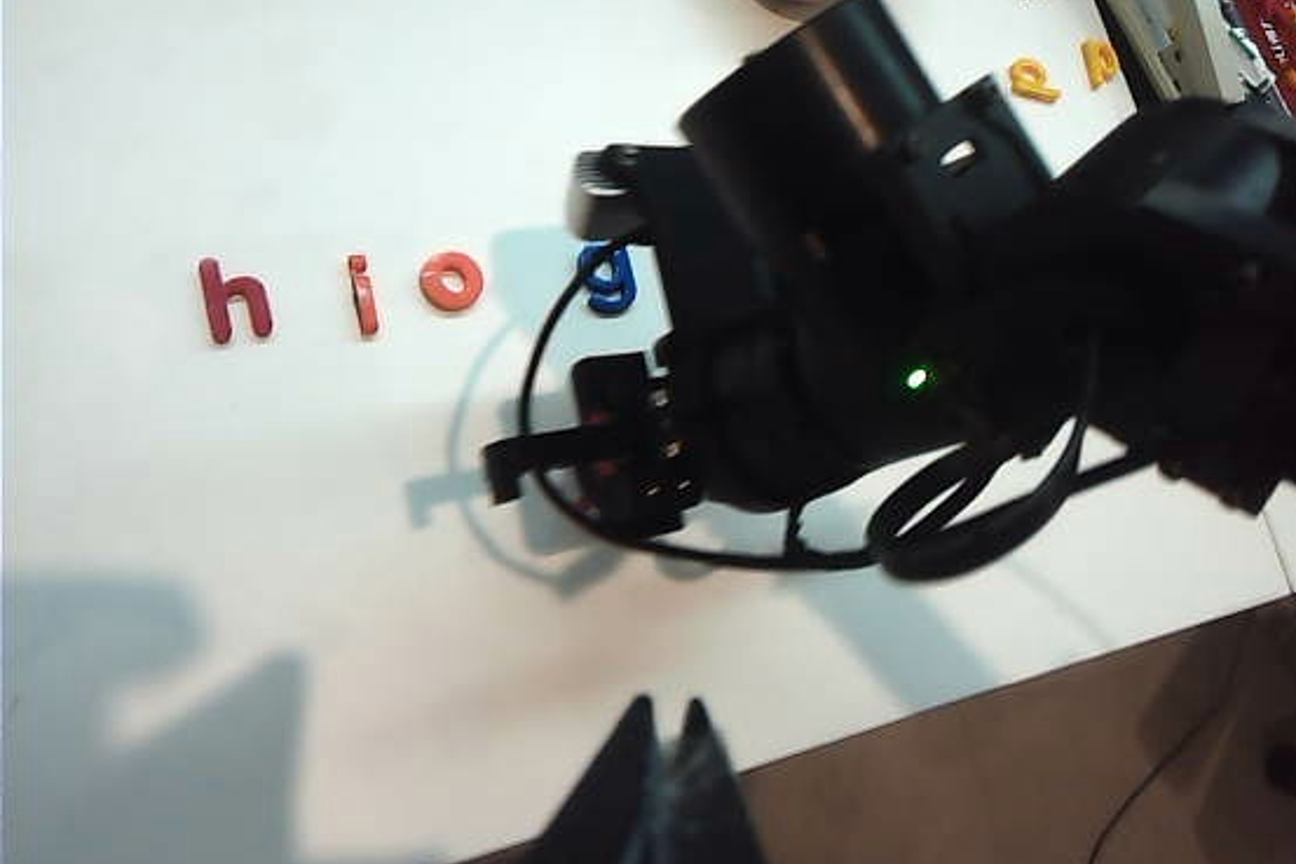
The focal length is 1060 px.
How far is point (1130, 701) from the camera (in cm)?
139.7
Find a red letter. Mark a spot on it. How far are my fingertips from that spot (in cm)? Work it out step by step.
Where the fingertips would meet: at (665, 738), depth ≈ 9.5 cm
Red letter: at (446, 263), depth ≈ 43.3 cm
Forward = object depth − fingertip depth = 43.3 − 9.5 = 33.8 cm
Right of the fingertips ≈ -12.2 cm
Down from the fingertips ≈ -5.8 cm
Distance = √(forward² + right² + down²) = √(33.8² + (-12.2)² + (-5.8)²) = 36.4 cm
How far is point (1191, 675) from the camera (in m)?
1.453
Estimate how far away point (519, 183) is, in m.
0.465
